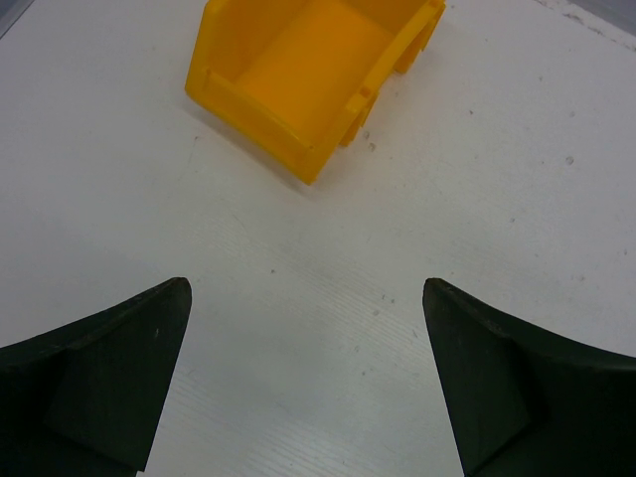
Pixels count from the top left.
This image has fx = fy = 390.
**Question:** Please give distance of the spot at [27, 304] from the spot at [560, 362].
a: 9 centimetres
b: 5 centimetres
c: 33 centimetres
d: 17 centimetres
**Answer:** c

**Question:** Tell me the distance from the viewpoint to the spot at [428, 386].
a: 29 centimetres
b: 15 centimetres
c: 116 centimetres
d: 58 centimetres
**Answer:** a

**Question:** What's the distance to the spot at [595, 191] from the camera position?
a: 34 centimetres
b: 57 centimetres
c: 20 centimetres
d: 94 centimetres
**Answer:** a

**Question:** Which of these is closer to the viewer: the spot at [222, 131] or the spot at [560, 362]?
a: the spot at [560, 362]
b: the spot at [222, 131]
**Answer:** a

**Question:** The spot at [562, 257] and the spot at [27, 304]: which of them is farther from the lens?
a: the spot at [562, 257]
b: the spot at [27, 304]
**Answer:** a

